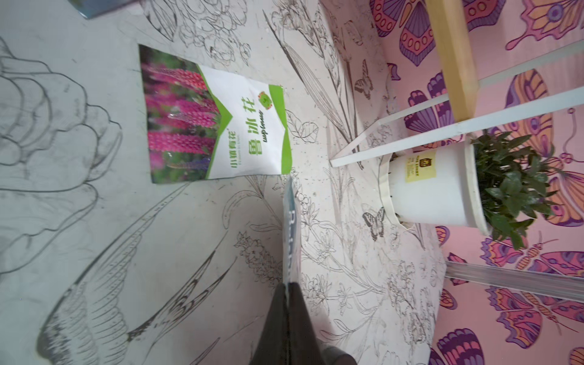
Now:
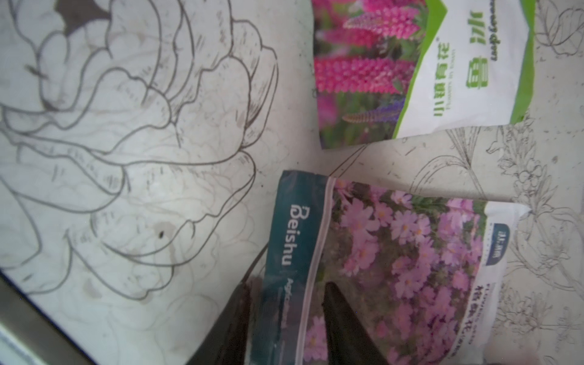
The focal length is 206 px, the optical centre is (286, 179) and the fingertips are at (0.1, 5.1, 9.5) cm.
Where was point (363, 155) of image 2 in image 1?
[187, 188]
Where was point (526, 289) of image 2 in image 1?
[312, 273]
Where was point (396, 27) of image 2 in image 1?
[201, 121]
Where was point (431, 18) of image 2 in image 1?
[223, 118]
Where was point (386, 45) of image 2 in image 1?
[195, 129]
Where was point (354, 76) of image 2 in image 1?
[175, 143]
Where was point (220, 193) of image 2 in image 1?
[61, 213]
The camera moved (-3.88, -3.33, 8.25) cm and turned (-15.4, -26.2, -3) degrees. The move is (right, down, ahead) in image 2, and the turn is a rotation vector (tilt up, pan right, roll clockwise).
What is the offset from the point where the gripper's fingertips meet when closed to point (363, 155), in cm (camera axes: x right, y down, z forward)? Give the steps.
Match in image 1: (187, 188)
Lens distortion: small
Without the rotation = (187, 188) rotated by (15.4, 26.2, 3) degrees = (288, 130)
Shift in x = 288 - 363 = -75 px
Pixels from centre = 288 - 286 = 2 px
Depth = (focal length × move right - pixels from centre × move ahead) / shift = (206 × (-3.88) - 2 × 8.25) / (-75) = (-799.28 - 16.5) / (-75) = -815.78 / (-75) = 10.9 cm
Right of the camera = (x - centre x) × depth / focal length = (363 - 286) × 10.9 / 206 = 4.1 cm
Down from the camera = (y - centre y) × depth / focal length = (155 - 179) × 10.9 / 206 = -1.3 cm
Offset = (right, down, depth) - fingertips = (4.1, -1.3, 10.9) - (0.1, 5.1, 9.5) = (4.0, -6.4, 1.4) cm
Is that point where the fingertips would close? no
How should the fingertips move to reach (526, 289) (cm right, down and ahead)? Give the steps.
Match in image 1: (312, 273)
Lens distortion: small
Without the rotation = (312, 273) rotated by (15.4, 26.2, 3) degrees = (410, 225)
Shift in x = 410 - 526 = -116 px
Pixels from centre = 410 - 286 = 124 px
Depth = (focal length × move right - pixels from centre × move ahead) / shift = (206 × (-3.88) - 124 × 8.25) / (-116) = (-799.28 - 1023) / (-116) = -1822.28 / (-116) = 15.7 cm
Right of the camera ≈ 18.3 cm
Down from the camera ≈ 7.9 cm
Offset = (right, down, depth) - fingertips = (18.3, 7.9, 15.7) - (0.1, 5.1, 9.5) = (18.2, 2.8, 6.2) cm
Is that point where the fingertips would close? no
